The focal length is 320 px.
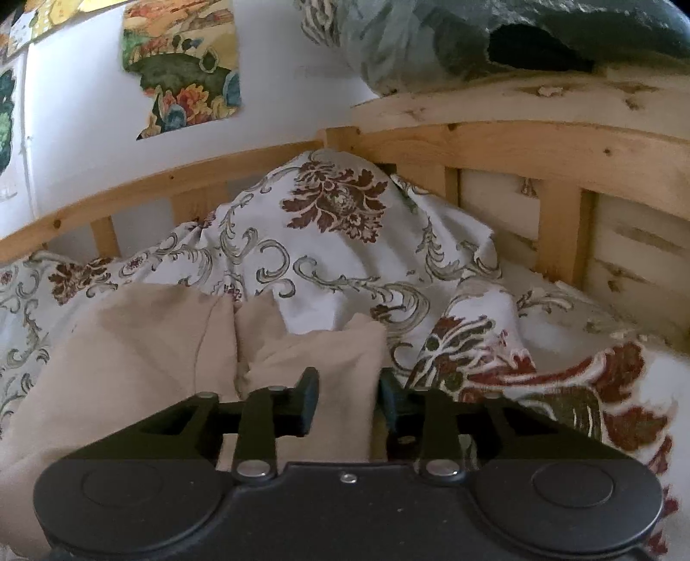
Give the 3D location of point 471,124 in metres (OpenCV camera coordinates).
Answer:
(0.135, -0.191, 0.300)

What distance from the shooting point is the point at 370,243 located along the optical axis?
1.268ft

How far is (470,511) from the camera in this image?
4.4cm

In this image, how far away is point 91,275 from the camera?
469 millimetres

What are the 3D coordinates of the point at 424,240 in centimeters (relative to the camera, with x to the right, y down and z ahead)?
(9.0, -6.8, 37.1)

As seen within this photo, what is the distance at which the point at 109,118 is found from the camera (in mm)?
468

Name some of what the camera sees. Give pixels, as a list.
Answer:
- beige garment (302,354)

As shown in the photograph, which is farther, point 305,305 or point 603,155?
point 305,305

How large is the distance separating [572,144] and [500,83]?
0.124m

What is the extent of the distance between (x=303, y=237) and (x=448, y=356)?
0.904ft

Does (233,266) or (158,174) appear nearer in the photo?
(233,266)

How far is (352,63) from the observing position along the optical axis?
0.398 meters

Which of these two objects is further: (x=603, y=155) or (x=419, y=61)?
(x=419, y=61)

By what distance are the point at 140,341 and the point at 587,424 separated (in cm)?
26.2

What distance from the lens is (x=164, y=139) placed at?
0.543 metres

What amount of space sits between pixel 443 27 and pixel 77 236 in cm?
73.1

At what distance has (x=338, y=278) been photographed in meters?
0.347

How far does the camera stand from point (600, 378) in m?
0.103
